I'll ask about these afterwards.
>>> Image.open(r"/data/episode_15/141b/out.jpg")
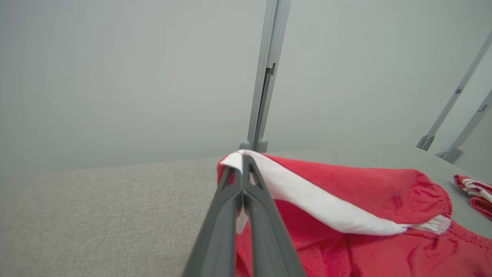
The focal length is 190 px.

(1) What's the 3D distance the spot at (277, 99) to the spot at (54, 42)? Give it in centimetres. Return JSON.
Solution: {"value_cm": 57.5}
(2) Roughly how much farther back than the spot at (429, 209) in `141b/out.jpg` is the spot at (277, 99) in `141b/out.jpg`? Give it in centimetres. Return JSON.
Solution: {"value_cm": 40.0}
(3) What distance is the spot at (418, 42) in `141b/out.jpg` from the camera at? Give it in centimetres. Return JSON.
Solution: {"value_cm": 65.7}
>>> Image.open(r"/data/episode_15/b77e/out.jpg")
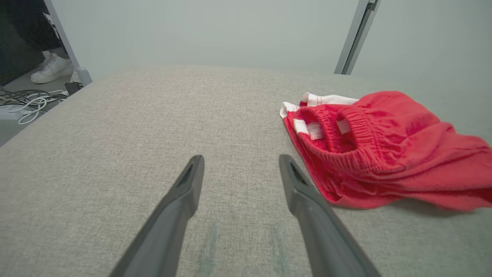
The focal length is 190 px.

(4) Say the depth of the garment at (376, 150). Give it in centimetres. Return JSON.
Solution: {"value_cm": 15.1}
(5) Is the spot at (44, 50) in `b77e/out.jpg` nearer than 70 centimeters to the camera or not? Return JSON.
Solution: {"value": false}
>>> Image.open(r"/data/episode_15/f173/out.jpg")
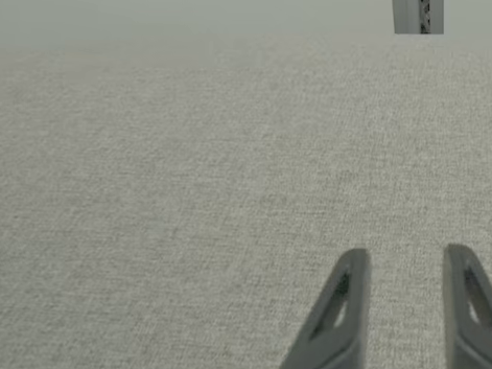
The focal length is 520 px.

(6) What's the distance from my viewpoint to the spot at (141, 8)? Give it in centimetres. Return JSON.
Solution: {"value_cm": 77.5}
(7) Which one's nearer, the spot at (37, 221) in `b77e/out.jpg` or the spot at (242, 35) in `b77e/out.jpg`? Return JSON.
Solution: {"value": "spot at (37, 221) in `b77e/out.jpg`"}
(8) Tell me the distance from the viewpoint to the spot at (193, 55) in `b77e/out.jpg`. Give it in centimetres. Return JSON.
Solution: {"value_cm": 65.9}
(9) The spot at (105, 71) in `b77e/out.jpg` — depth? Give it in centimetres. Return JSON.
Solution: {"value_cm": 71.7}
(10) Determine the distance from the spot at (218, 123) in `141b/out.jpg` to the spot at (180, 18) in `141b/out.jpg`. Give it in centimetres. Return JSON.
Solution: {"value_cm": 28.8}
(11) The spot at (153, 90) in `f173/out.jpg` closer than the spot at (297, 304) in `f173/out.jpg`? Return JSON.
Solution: {"value": false}
